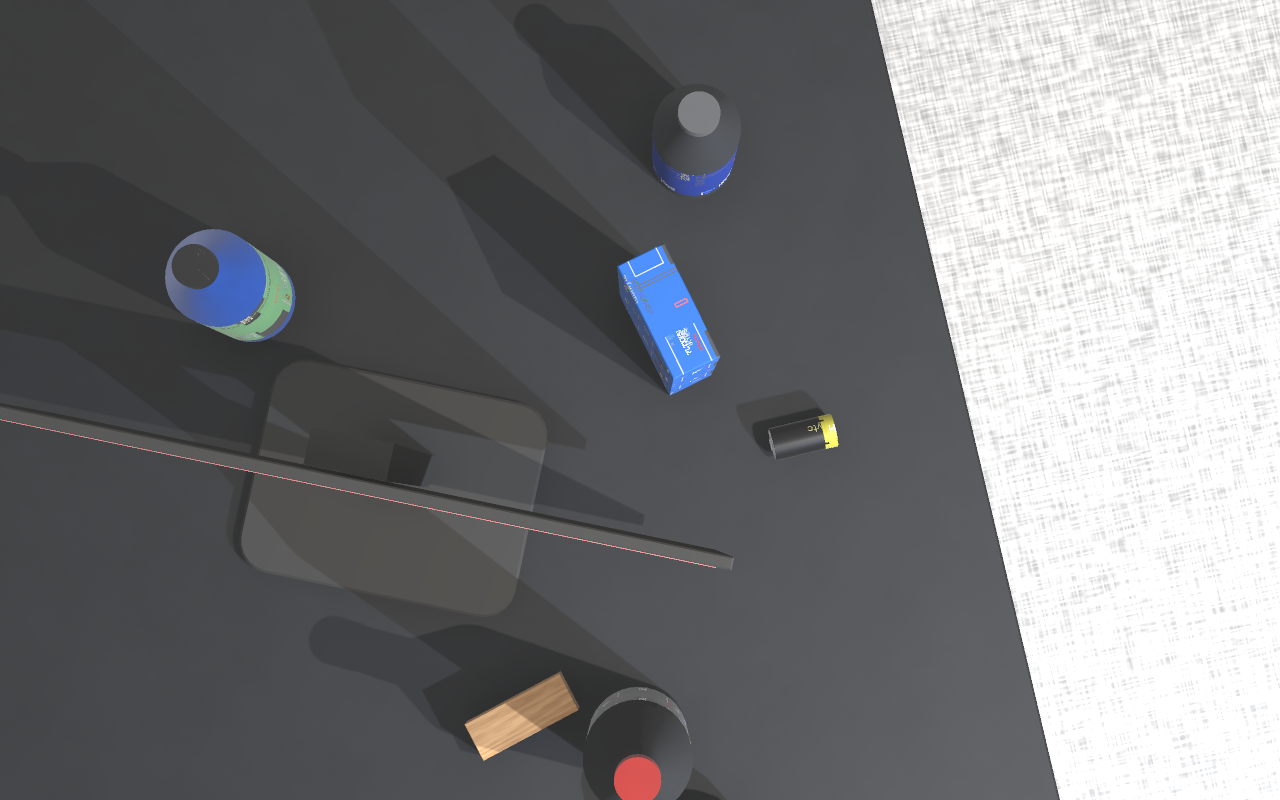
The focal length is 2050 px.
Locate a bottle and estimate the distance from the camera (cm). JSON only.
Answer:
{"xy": [638, 746], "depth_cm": 135.2}

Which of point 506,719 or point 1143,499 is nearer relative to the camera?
point 506,719

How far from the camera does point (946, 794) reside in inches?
62.72

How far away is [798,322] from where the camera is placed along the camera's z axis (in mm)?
1615

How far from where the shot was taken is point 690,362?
1.423 metres

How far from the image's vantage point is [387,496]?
121.0 centimetres

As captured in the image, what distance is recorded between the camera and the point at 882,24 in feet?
7.461

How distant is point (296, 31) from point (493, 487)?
0.396 m

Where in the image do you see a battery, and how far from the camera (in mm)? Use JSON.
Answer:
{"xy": [803, 437], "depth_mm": 1583}

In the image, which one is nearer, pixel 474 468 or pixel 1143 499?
pixel 474 468

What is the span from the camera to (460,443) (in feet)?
5.247

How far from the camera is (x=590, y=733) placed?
1.410 m

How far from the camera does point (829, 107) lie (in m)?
1.625

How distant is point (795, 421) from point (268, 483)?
0.415m

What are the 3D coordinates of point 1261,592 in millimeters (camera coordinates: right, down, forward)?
(680, 210, 2237)

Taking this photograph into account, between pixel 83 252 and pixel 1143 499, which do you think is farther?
pixel 1143 499

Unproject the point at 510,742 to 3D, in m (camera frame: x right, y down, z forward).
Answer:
(-0.099, 0.262, 1.567)

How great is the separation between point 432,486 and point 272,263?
8.36 inches

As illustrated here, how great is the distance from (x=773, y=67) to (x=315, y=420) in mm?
457
